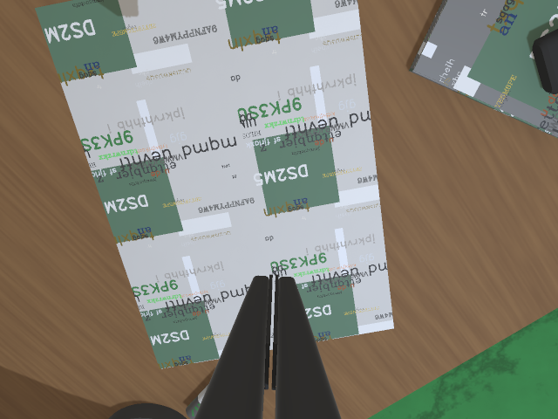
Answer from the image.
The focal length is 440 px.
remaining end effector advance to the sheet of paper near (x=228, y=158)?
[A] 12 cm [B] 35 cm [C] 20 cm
C
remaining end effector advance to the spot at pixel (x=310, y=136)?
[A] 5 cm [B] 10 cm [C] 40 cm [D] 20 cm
D
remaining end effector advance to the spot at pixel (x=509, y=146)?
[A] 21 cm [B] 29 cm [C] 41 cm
A
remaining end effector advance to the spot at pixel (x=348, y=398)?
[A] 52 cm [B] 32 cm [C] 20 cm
C
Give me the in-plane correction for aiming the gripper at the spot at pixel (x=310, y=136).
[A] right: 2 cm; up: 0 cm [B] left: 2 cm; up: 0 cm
A
